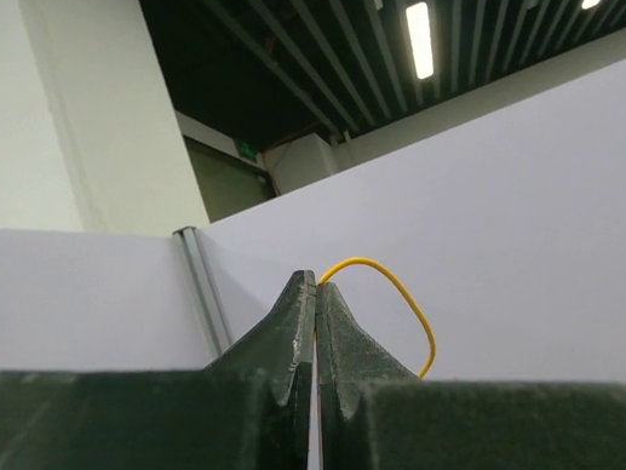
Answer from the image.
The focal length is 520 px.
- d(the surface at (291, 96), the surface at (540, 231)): 10 ft
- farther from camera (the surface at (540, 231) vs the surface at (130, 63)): the surface at (130, 63)
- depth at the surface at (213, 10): 7 ft
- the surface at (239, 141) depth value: 13 ft
